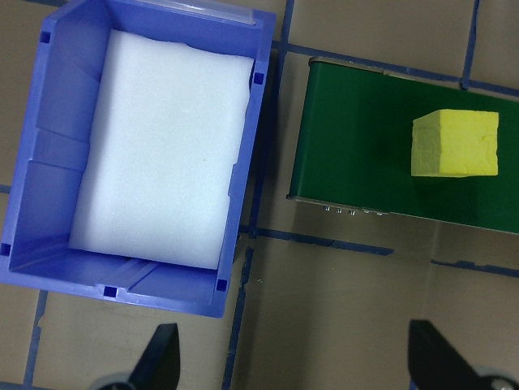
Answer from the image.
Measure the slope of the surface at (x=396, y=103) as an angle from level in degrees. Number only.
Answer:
0
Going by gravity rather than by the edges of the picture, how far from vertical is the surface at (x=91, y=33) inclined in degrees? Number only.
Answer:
2
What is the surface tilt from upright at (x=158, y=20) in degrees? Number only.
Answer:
27
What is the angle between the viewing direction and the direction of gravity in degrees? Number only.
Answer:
2
